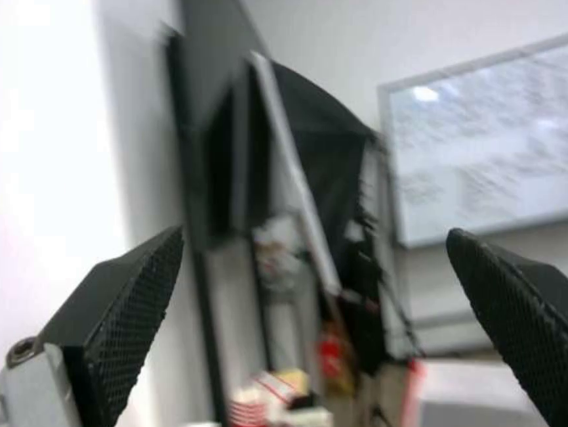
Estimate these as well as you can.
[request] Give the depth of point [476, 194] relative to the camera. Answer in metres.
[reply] It's about 2.188 metres away.
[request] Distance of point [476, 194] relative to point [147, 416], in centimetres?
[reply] It comes to 225.8 centimetres.
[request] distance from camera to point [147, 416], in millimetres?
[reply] Its depth is about 699 millimetres.
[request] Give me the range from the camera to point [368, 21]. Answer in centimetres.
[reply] About 238.1 centimetres.
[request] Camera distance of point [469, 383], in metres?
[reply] Maybe 0.355 metres.
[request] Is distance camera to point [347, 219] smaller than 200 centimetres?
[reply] yes
